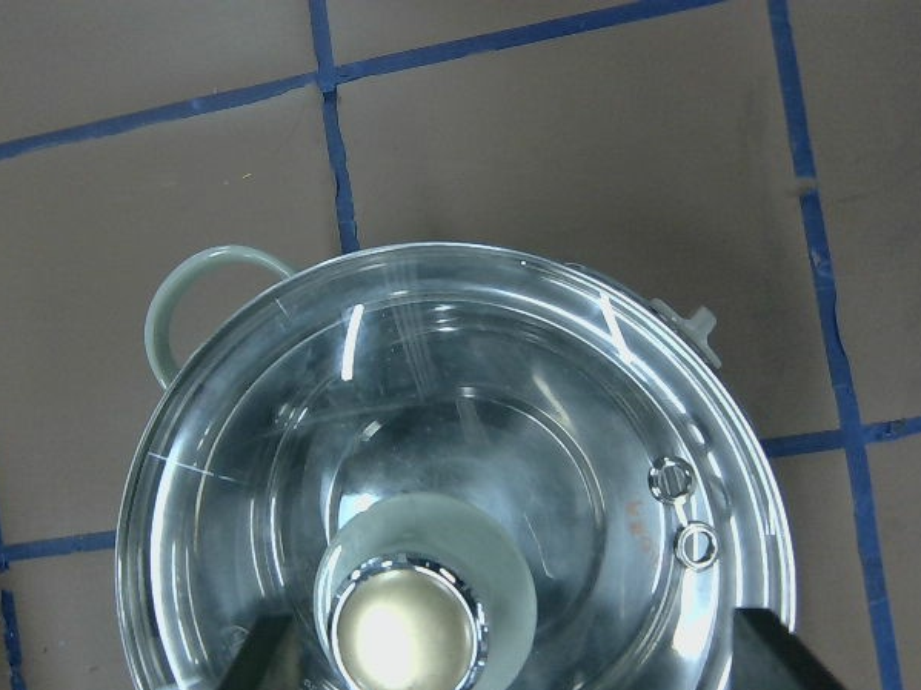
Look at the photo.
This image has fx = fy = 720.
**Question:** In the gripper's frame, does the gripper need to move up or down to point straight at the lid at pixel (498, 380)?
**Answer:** Up

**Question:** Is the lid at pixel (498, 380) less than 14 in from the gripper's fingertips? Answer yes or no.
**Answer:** Yes

